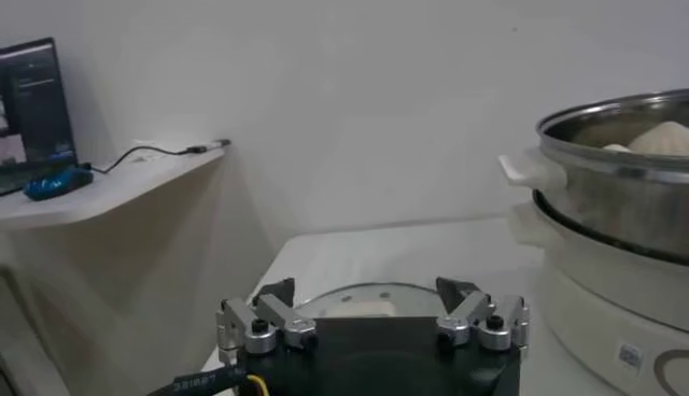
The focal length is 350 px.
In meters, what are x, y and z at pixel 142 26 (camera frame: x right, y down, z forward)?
(-0.382, -0.326, 0.652)

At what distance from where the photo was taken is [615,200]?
9.93 inches

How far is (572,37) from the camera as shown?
0.555 meters

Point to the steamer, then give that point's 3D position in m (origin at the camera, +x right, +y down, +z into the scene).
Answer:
[614,161], at (0.187, -0.028, 0.246)

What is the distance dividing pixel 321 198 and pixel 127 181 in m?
0.336

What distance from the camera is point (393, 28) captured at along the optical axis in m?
0.591

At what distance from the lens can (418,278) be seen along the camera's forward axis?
0.522m

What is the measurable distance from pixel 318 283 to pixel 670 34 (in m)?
0.660

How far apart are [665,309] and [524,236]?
0.363 ft

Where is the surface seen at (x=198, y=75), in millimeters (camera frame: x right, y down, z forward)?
(-284, -238, 667)

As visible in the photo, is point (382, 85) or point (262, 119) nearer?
point (382, 85)

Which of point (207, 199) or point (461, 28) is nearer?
point (461, 28)

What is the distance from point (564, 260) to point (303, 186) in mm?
494

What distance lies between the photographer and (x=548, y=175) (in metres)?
0.298

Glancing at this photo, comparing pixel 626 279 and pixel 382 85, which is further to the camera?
pixel 382 85

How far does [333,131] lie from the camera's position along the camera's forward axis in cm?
66.5

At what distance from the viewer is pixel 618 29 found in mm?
543

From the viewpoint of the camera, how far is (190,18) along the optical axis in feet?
2.082
